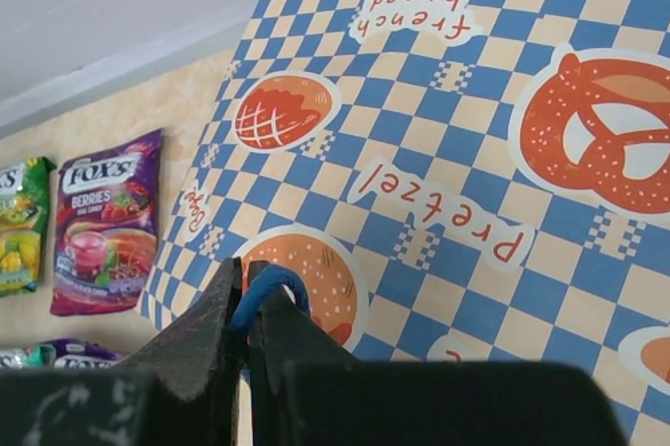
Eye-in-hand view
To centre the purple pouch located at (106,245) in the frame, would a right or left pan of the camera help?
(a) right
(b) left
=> (b)
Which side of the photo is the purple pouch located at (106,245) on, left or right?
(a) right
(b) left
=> (b)
